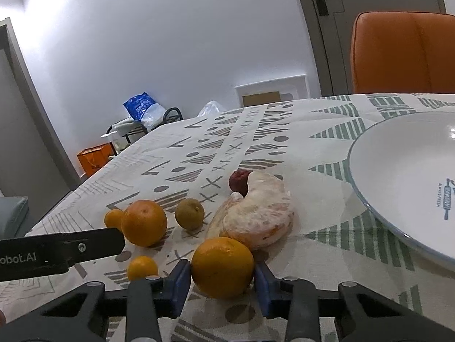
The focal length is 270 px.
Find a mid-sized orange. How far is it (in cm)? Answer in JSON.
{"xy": [222, 265], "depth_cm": 13.2}
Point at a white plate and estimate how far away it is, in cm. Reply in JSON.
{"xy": [409, 164], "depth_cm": 20.3}
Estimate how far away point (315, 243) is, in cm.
18.2
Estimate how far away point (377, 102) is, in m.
0.355
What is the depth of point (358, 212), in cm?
19.1
